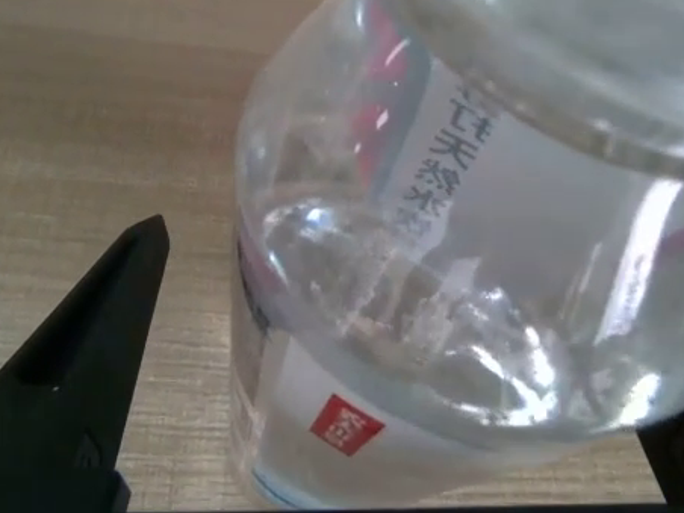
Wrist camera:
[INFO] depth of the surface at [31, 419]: 7 centimeters
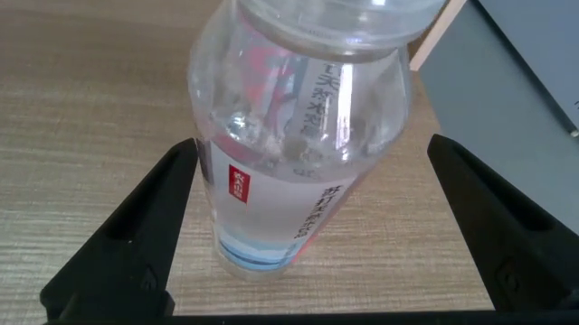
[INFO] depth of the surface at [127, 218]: 8 centimeters
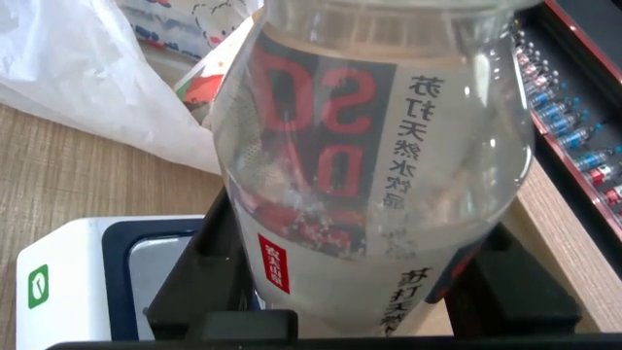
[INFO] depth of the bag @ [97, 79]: 20 centimeters
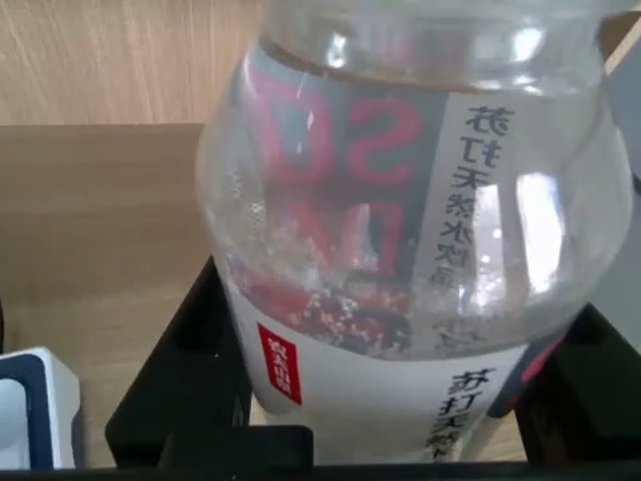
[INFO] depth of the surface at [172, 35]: 42 centimeters
